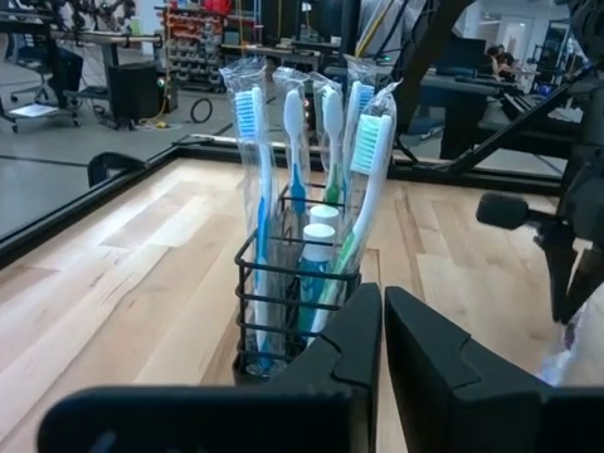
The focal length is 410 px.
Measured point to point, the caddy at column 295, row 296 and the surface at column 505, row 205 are 21.2 centimeters apart.
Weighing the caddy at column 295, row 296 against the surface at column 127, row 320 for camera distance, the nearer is the caddy at column 295, row 296.
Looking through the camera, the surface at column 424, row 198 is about 63.1 centimeters away.
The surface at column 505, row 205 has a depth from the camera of 35.0 centimeters.
